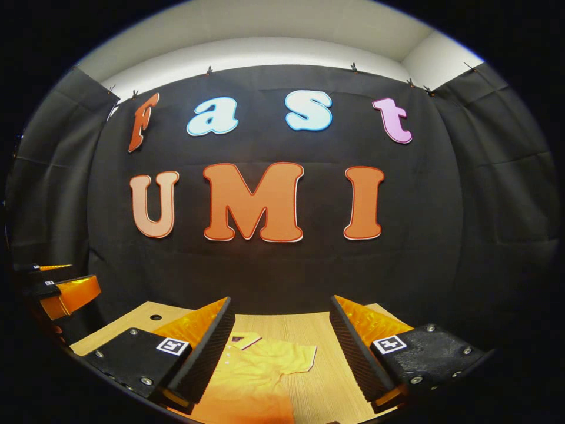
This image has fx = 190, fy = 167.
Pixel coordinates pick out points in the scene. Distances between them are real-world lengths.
How long would a straight line from pixel 358,285 to pixel 120,171 be?
=> 120 cm.
Pixel 384,228 is less than 150 cm from camera, true?
=> Yep.
From where this photo was taken, how far away is pixel 362,166?
=> 65 cm.
